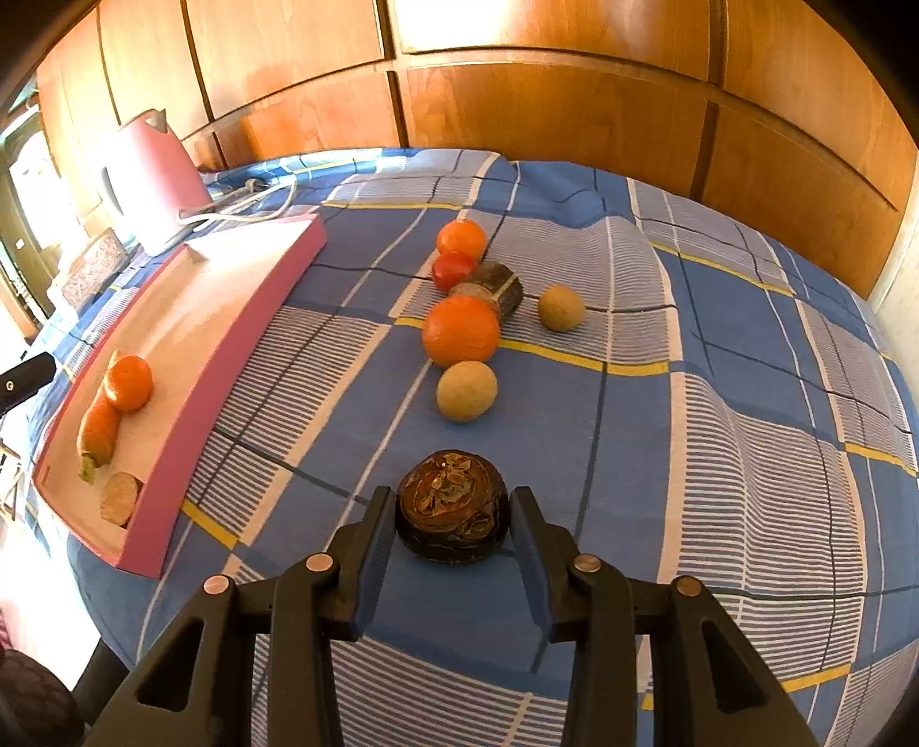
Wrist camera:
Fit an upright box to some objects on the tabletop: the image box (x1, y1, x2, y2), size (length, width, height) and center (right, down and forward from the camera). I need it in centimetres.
1. small potato: [437, 361, 497, 422]; [2.7, 2.0, 2.0]; [0.4, 1.0, 16.0] cm

